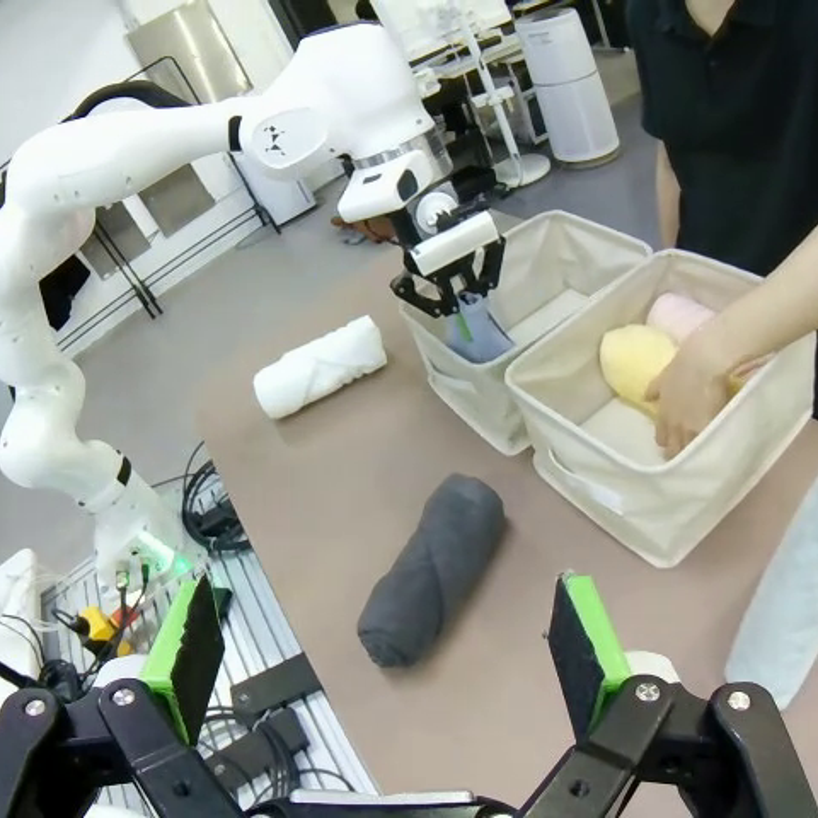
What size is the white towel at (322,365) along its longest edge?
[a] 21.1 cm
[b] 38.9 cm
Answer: a
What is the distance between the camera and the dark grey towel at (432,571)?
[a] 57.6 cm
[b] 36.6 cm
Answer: a
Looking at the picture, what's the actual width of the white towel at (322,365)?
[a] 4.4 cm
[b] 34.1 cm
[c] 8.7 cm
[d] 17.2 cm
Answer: c
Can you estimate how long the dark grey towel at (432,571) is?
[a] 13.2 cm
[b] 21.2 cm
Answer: b
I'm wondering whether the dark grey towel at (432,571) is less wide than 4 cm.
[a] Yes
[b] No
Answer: b
